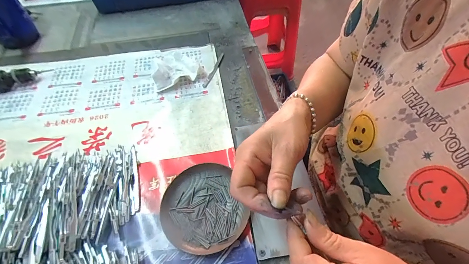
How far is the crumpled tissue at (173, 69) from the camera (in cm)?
46.8
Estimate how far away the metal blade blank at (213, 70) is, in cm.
47.3
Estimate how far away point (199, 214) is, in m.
0.306
